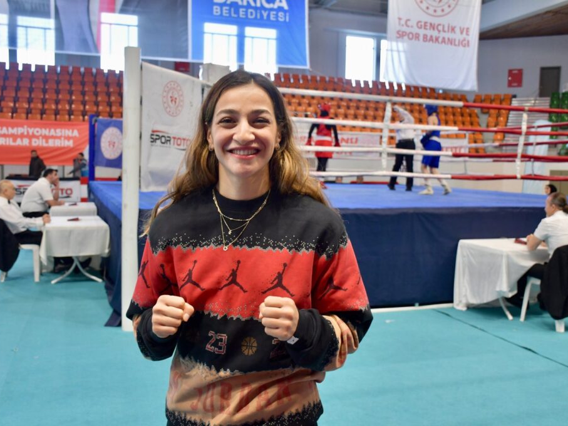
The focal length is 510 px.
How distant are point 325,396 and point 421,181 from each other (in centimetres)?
622

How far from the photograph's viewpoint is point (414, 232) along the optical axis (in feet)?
14.0

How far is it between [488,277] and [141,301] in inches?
146

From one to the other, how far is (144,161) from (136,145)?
131 mm

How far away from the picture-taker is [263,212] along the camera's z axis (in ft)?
3.42

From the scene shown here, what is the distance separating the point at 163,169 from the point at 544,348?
9.63 ft

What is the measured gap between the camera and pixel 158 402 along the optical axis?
255 centimetres

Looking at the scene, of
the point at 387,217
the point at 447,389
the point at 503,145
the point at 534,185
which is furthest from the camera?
the point at 534,185

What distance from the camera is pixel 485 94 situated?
15.2 meters

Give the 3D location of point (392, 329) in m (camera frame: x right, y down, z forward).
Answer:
(0.81, 0.86, 3.76)

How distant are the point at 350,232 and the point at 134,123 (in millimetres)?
1820

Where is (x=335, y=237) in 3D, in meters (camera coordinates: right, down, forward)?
(0.10, 0.05, 1.01)

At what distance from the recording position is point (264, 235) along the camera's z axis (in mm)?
1004

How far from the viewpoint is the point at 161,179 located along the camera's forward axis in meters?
3.69

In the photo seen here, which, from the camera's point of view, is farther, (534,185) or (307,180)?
(534,185)

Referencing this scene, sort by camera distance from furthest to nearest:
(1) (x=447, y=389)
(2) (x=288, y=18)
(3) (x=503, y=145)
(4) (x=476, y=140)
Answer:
(4) (x=476, y=140)
(2) (x=288, y=18)
(3) (x=503, y=145)
(1) (x=447, y=389)

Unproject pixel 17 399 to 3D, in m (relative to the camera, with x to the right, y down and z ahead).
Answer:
(-1.32, 0.92, 2.51)

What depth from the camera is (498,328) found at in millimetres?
3898

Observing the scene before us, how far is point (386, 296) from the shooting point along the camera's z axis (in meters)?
4.23

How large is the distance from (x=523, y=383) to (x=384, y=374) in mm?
783

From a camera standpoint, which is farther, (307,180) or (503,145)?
(503,145)

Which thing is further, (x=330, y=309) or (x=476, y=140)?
(x=476, y=140)

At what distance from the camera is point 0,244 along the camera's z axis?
5.00 meters
